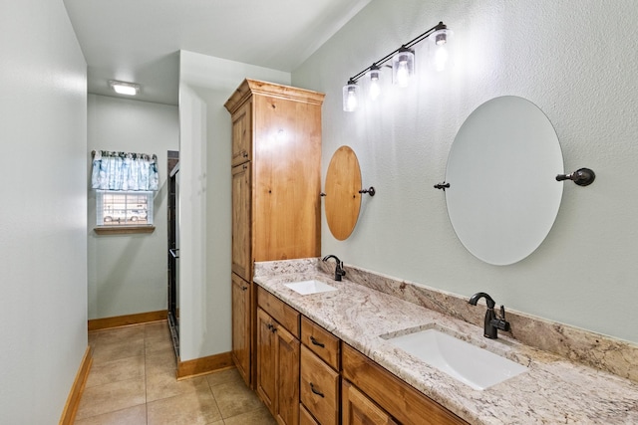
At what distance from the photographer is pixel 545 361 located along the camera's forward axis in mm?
1055

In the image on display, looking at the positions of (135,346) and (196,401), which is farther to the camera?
(135,346)

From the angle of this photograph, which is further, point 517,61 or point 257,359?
point 257,359

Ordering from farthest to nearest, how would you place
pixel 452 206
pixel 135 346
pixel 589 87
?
pixel 135 346
pixel 452 206
pixel 589 87

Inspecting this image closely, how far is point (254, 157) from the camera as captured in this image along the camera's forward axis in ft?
7.88

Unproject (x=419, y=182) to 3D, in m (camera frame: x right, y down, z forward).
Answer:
(0.52, -0.16, 1.72)

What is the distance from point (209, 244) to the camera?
9.55ft

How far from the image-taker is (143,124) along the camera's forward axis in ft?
13.1

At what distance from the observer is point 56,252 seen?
1981 millimetres

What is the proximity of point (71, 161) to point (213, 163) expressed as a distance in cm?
101

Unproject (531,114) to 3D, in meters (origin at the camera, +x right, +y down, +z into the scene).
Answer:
(0.78, -0.36, 1.22)

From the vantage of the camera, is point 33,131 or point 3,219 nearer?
point 3,219

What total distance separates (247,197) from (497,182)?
5.57 feet

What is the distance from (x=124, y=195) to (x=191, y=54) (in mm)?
2010

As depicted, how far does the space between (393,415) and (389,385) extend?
9cm

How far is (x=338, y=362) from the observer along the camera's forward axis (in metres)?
1.36

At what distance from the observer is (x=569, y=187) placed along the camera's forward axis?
111 cm

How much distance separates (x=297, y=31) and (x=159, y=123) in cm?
244

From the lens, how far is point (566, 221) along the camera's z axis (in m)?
1.11

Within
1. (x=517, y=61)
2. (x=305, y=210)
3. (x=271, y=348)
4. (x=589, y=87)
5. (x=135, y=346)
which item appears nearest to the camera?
(x=589, y=87)

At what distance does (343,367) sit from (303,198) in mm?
1454

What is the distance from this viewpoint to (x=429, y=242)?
65.1 inches

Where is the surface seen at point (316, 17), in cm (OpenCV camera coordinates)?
(-2, -135, 229)
